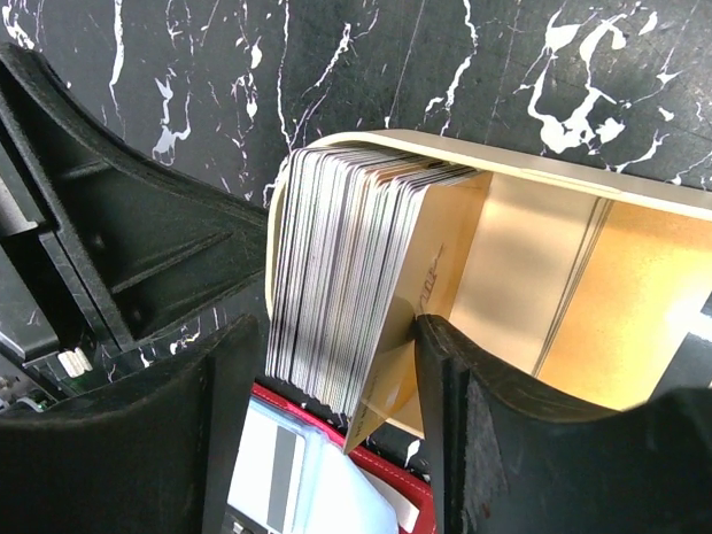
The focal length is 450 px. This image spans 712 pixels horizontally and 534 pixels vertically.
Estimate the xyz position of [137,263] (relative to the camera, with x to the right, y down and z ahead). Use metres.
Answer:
(-0.077, -0.001, 0.159)

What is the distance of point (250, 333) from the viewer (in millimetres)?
133

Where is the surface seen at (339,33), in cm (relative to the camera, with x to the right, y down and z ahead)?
(-0.7, -9.2, 17.8)

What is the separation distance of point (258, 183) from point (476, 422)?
0.560 feet

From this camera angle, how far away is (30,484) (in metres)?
0.046

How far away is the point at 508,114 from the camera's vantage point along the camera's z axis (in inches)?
6.18

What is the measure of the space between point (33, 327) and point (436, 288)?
0.415 ft

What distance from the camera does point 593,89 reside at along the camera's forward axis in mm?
143

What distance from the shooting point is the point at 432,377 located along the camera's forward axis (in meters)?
0.116

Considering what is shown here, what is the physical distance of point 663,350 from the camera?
0.152 metres

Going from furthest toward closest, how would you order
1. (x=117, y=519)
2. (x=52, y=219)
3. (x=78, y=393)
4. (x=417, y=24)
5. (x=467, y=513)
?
(x=78, y=393) → (x=417, y=24) → (x=52, y=219) → (x=467, y=513) → (x=117, y=519)

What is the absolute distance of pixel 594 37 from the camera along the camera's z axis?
13.8 cm

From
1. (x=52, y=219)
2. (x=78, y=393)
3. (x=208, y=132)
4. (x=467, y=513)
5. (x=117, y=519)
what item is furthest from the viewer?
(x=78, y=393)

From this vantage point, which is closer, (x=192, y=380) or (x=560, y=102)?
(x=192, y=380)

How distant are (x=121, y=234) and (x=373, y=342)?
0.094m

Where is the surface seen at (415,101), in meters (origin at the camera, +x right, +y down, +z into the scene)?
(0.022, -0.063, 0.171)

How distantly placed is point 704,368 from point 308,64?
0.186 m

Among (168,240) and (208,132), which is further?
(208,132)

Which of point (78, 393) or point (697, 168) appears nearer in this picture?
point (697, 168)

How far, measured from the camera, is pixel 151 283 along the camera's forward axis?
16.4cm

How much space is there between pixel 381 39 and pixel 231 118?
84mm

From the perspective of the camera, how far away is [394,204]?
12.0 centimetres

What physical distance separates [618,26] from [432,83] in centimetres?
6.0
